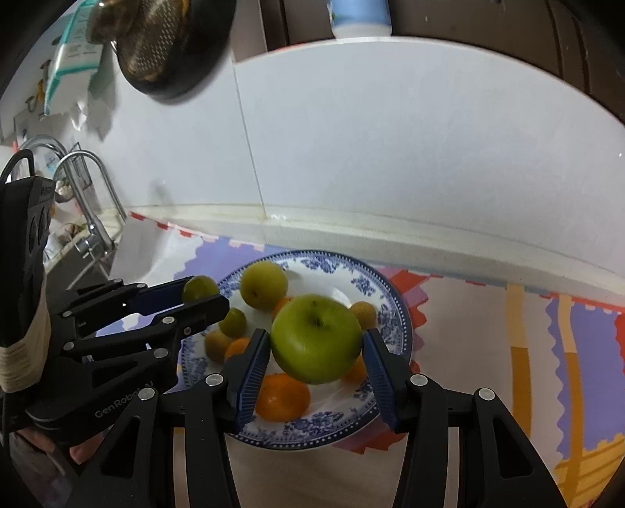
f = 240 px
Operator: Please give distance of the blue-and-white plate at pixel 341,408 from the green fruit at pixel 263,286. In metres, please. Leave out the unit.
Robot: 0.129
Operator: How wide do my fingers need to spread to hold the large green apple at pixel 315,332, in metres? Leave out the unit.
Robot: 0.042
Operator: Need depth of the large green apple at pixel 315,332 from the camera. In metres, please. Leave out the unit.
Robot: 0.101
